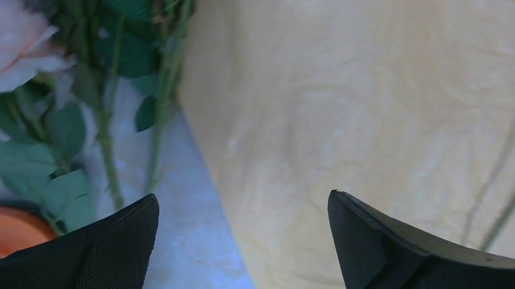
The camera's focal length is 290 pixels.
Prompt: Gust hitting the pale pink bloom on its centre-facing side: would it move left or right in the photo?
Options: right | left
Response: left

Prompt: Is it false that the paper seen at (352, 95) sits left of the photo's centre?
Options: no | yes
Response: yes

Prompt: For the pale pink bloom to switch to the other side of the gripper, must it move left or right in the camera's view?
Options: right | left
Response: right

